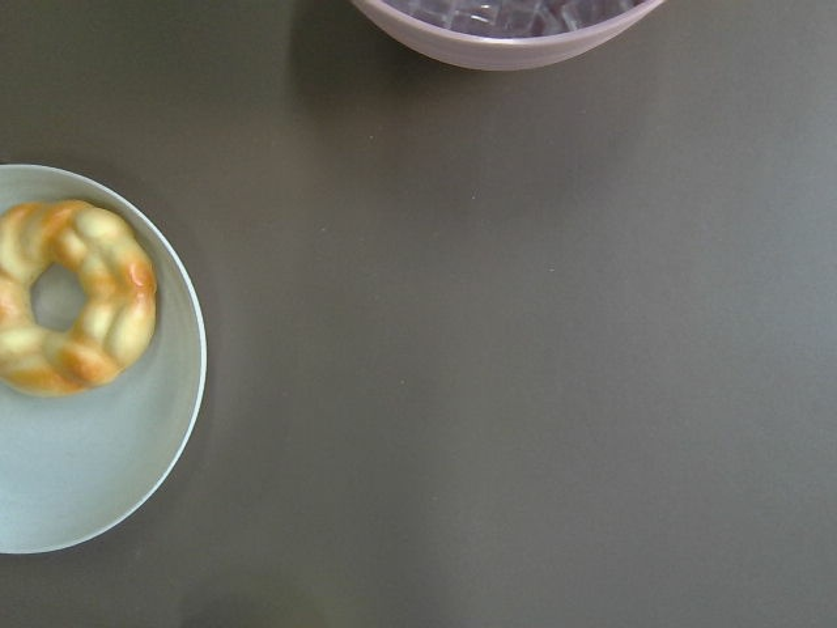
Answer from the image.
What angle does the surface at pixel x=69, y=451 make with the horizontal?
Approx. 12°.
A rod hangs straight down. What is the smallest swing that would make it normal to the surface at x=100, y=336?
Approx. 4°.
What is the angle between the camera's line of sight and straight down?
Approx. 3°.
